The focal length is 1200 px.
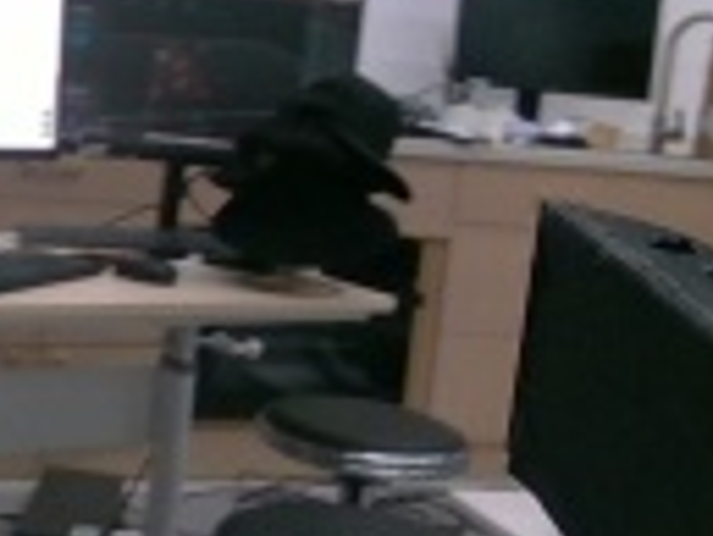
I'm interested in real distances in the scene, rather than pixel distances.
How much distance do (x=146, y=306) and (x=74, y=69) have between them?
562 millimetres

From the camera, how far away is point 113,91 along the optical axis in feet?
6.571

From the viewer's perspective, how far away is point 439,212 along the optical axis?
122.17 inches

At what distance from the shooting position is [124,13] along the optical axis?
199.3cm

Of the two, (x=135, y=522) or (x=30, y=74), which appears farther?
(x=135, y=522)

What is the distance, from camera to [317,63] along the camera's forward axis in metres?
2.139

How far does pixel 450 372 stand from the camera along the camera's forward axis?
10.168 feet

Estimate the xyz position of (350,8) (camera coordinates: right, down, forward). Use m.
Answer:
(-0.016, -0.453, 2.149)

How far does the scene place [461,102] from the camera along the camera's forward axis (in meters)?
3.498

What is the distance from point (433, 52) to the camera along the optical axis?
3.683 metres

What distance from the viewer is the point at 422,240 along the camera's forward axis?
3.051 metres

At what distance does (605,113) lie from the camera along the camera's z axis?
382.1 cm

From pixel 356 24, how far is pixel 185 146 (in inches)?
14.59

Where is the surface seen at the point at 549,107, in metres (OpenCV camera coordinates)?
(0.534, -0.471, 3.754)

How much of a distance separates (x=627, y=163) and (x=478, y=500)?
0.983m

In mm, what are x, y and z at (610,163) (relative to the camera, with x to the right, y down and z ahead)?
(616, -271, 3318)

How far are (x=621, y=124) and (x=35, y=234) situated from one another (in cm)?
232.1

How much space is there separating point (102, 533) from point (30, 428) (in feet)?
1.411

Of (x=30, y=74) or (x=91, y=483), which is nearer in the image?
(x=30, y=74)

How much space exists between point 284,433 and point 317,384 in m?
1.113
